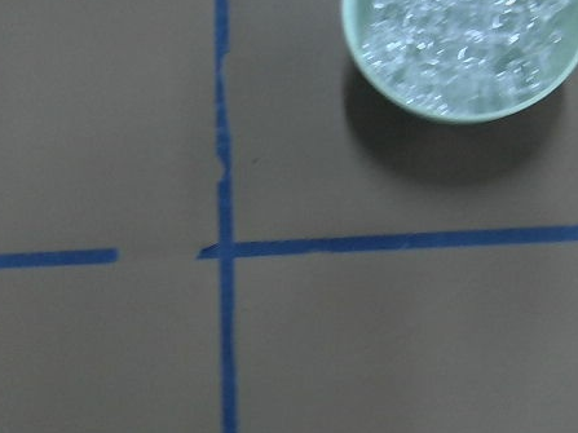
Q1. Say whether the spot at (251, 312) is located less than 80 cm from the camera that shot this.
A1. yes

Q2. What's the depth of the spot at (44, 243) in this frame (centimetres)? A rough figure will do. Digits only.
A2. 41

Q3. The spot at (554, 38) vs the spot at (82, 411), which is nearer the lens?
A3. spot at (554, 38)

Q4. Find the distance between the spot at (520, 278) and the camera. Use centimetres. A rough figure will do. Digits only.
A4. 35

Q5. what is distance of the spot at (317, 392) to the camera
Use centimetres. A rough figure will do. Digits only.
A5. 36

